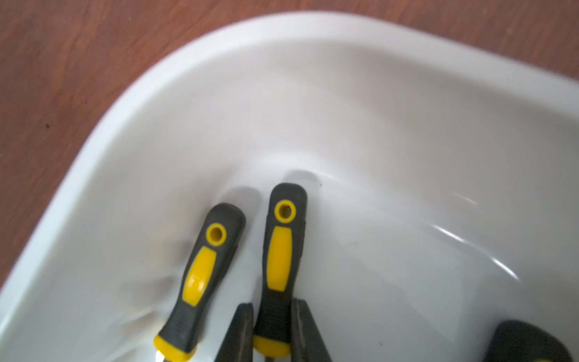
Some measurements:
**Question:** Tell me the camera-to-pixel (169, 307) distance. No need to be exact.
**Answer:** 95 millimeters

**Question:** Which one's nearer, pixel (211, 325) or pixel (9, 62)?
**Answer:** Pixel (211, 325)

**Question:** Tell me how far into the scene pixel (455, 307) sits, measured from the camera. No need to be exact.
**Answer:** 89 millimeters

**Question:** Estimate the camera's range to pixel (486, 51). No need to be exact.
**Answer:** 109 millimeters

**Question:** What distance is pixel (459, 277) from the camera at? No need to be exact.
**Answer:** 90 millimeters

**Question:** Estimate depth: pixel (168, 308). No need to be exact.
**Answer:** 95 millimeters

